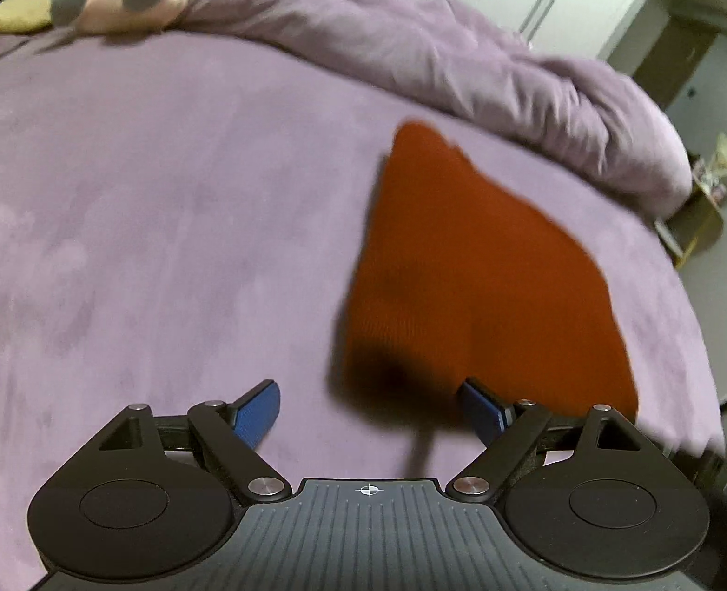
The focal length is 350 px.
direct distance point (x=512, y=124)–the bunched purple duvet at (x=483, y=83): 7 cm
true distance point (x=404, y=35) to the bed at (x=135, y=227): 37 cm
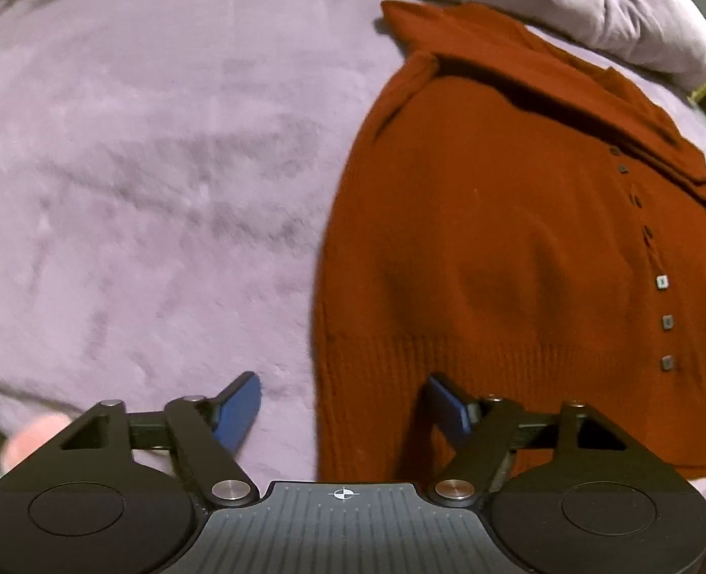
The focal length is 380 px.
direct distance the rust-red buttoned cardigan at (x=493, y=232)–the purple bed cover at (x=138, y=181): 19 cm
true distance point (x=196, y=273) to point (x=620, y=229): 26 cm
